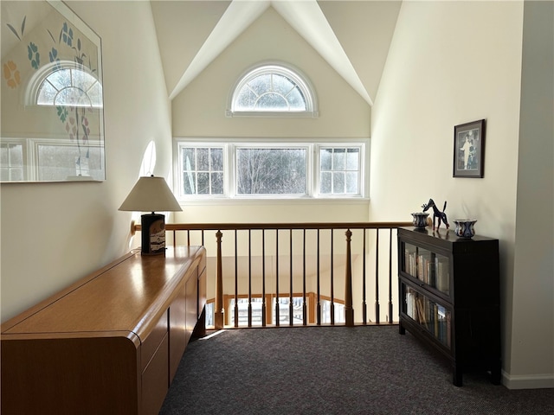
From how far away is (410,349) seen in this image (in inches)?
105

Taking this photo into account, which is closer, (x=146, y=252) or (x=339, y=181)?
(x=146, y=252)

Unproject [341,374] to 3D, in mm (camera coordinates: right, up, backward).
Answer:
(392, -1018, -2340)

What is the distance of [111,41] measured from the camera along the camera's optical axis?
8.77ft

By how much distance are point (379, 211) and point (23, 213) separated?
13.0ft

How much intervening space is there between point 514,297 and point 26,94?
8.68 feet

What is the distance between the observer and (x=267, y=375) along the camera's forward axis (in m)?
2.33

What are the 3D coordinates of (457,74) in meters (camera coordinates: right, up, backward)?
(1.33, 0.98, -2.83)

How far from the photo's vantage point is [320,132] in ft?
16.6

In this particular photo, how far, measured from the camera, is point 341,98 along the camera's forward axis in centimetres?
502

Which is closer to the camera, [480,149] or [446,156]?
[480,149]

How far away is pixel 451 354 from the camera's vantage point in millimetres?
2256

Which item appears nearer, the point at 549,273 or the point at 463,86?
the point at 549,273

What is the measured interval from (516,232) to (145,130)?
3.07 meters

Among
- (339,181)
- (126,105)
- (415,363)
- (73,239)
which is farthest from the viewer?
(339,181)

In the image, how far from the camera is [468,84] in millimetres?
2674

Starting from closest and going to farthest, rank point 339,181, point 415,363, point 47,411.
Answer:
point 47,411 → point 415,363 → point 339,181

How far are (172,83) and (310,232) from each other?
254 centimetres

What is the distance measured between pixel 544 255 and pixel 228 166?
3.71 metres

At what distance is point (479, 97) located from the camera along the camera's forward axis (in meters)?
2.54

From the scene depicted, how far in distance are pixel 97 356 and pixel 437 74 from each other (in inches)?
123

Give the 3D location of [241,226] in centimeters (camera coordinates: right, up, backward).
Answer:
(-28, -15, -312)

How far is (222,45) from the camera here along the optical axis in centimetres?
461
